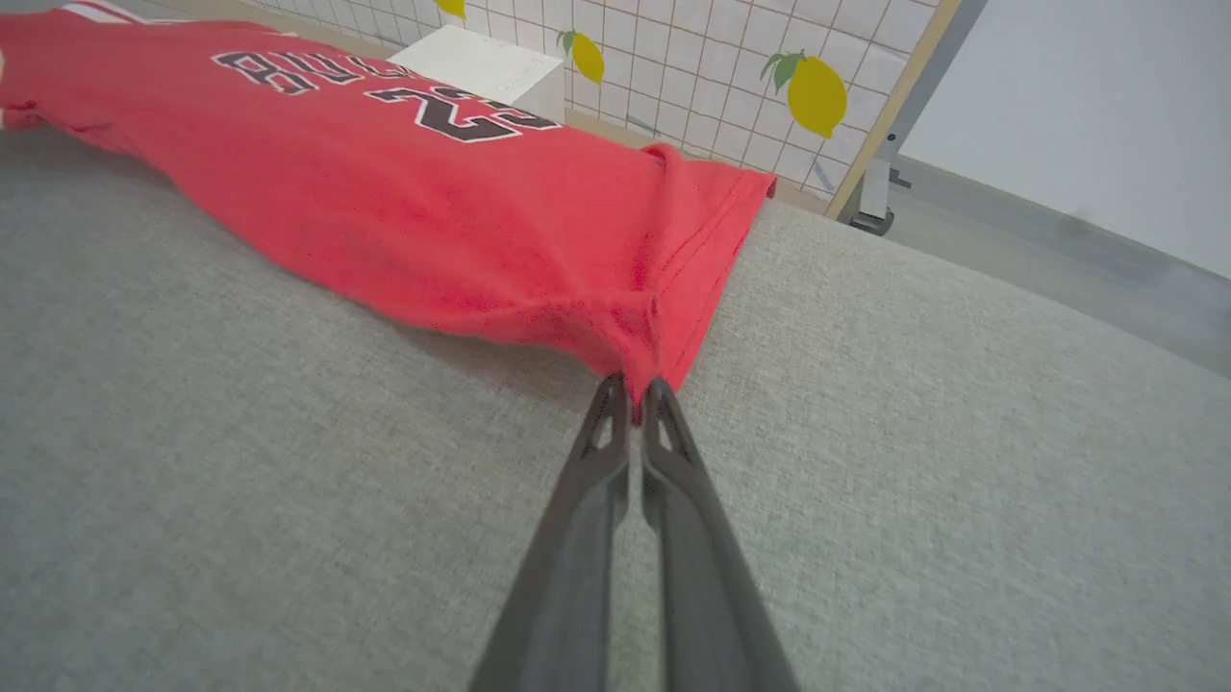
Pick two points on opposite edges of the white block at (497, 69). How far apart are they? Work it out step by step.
Actual size ≈ 24.2 cm
Edge pixels: (417, 42), (563, 92)
Size in pixels = √((563 − 417)² + (92 − 42)²) = 154 px
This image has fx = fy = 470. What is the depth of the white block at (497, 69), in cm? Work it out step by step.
Distance = focal length × actual size / size in pixels = 470 × 24.2 / 154 = 73.9 cm
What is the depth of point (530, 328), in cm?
14.4
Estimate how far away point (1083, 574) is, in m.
0.142
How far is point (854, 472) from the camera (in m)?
0.153
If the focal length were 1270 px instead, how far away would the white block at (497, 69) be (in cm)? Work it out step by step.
Distance = focal length × actual size / size in pixels = 1270 × 24.2 / 154 = 199.6 cm
